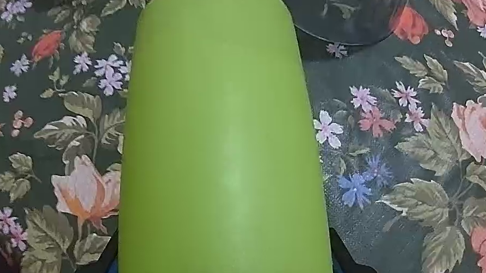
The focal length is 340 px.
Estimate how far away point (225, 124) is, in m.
0.08
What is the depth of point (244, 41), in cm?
9.2
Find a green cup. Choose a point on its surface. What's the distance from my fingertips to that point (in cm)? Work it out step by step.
Where the fingertips would meet: pixel (224, 244), depth: about 12.9 cm
Green cup: pixel (226, 172), depth: about 7.8 cm
Ahead = object depth - fingertip depth = 7.8 - 12.9 = -5.1 cm
Right of the fingertips: about 0.0 cm
Down from the fingertips: about -3.2 cm
Total distance = sqrt(ahead^2 + right^2 + down^2) = sqrt((-5.1)^2 + 0.0^2 + (-3.2)^2) = 6.0 cm
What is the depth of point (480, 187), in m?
0.12
